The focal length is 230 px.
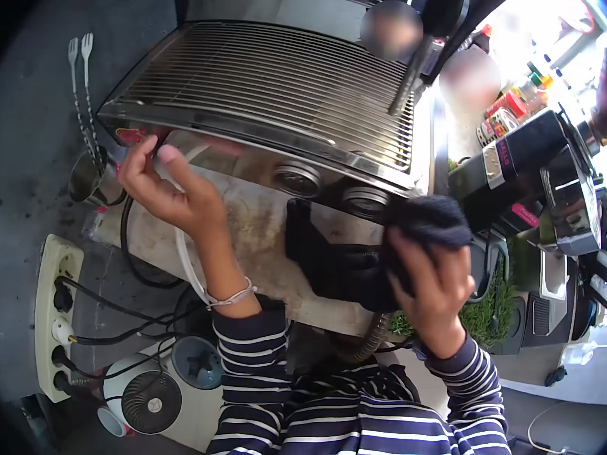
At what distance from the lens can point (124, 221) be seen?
242 millimetres

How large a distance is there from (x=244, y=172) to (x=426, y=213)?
0.23 m

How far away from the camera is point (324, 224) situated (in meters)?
0.30

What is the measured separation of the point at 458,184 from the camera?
281 mm

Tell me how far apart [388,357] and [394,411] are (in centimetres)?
26.5

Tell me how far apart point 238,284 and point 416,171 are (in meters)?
0.20

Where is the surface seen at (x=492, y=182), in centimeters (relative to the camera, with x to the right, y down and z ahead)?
(22.7, -5.7, 21.1)

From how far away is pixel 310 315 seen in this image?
0.886 feet

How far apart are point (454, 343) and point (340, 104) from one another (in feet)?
0.84

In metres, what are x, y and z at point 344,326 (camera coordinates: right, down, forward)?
(0.051, 0.125, 0.272)

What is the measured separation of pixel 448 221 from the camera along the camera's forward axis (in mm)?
150

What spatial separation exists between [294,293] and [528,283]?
49.1 centimetres

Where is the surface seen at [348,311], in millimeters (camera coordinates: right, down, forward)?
(56, 106, 278)

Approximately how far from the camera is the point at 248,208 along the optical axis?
11.50 inches

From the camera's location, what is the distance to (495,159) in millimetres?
206

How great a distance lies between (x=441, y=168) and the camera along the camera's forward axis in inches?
7.36

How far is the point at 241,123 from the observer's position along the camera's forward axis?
16.1 centimetres

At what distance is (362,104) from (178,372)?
441 millimetres
